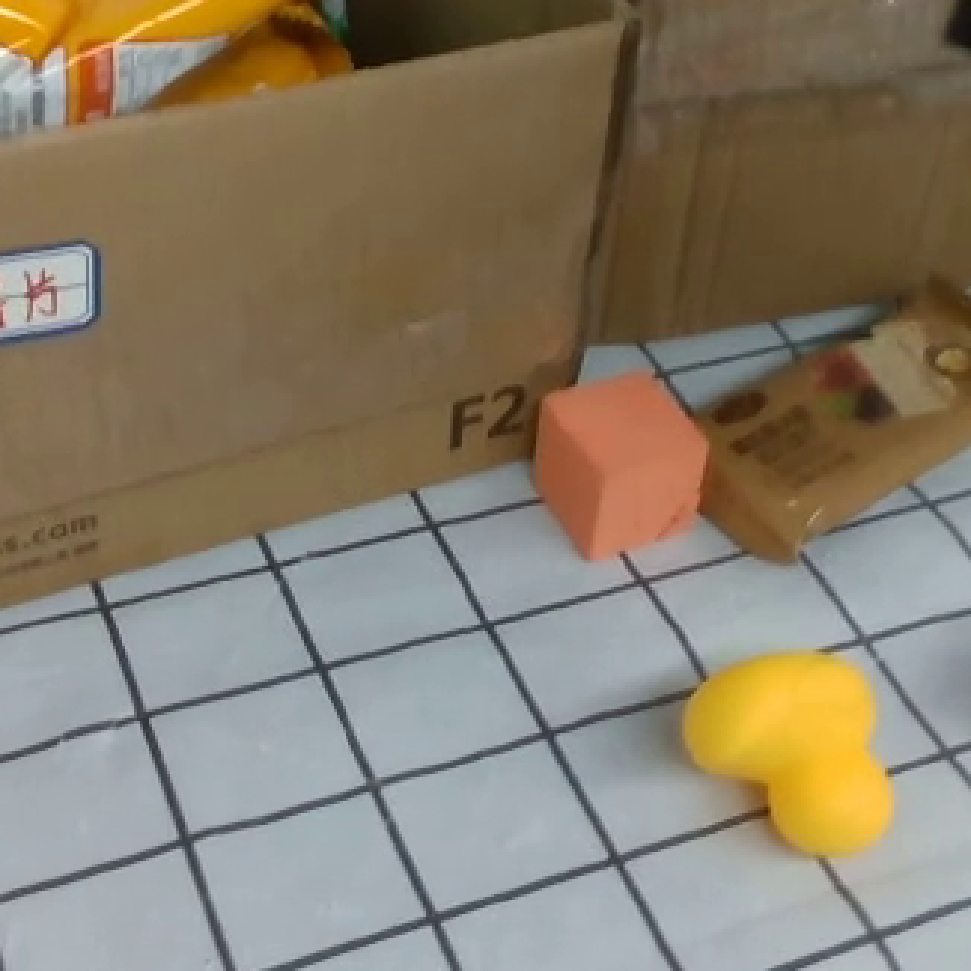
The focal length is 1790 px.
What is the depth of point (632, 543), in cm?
52.5
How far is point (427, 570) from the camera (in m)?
0.514
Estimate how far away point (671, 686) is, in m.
0.488
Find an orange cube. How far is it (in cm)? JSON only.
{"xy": [621, 463], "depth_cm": 50.6}
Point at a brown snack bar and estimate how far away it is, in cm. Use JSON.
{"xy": [868, 418], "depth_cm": 55.1}
